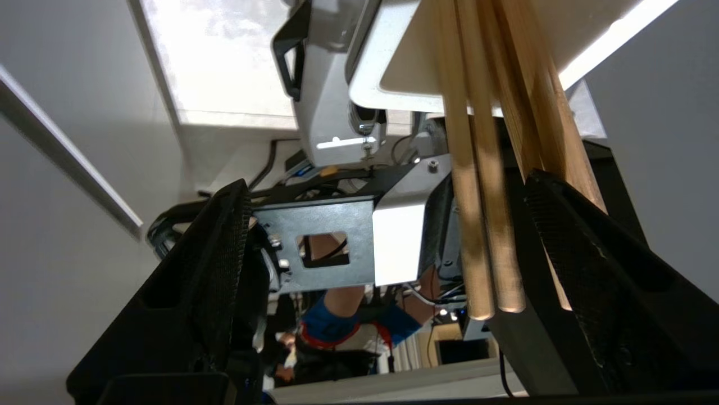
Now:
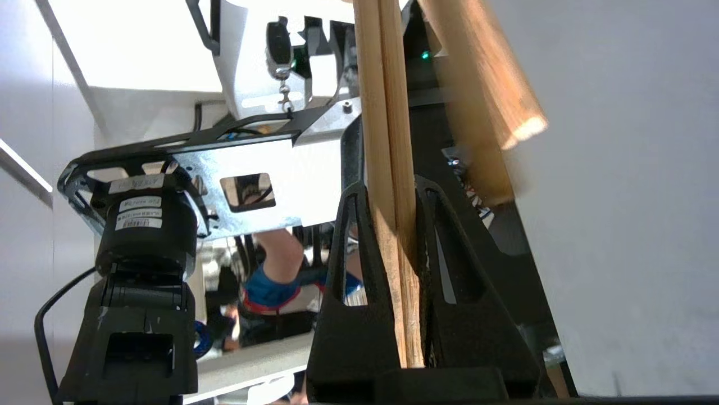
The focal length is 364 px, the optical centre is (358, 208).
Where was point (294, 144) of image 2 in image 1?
[376, 205]
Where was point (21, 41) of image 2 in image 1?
[132, 90]
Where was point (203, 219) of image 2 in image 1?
[276, 274]
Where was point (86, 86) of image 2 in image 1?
[179, 124]
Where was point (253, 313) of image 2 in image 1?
[310, 347]
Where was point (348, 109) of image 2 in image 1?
[434, 169]
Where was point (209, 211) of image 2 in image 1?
[281, 265]
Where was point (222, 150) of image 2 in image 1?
[302, 209]
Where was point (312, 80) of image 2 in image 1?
[386, 124]
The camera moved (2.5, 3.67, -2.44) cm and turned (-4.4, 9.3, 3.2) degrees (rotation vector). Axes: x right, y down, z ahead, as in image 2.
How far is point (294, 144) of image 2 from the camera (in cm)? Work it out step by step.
In image 1: (376, 205)
Lens distortion: small
Without the rotation = (376, 205) rotated by (4.4, -9.3, -3.2) degrees = (316, 177)
Shift in y = 177 - 144 = 33 px
Pixels from centre = 177 - 208 = -31 px
Depth = (focal length × move down - pixels from centre × move ahead) / shift = (364 × 3.67 - (-31) × (-2.44)) / 33 = (1335.88 - 75.64) / 33 = 1260.24 / 33 = 38.2 cm
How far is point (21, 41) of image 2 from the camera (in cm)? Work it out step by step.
In image 1: (132, 90)
Lens distortion: small
Without the rotation = (132, 90) rotated by (4.4, -9.3, -3.2) degrees = (23, 57)
Shift in y = 57 - 41 = 16 px
Pixels from centre = 57 - 208 = -151 px
Depth = (focal length × move down - pixels from centre × move ahead) / shift = (364 × 3.67 - (-151) × (-2.44)) / 16 = (1335.88 - 368.44) / 16 = 967.44 / 16 = 60.5 cm
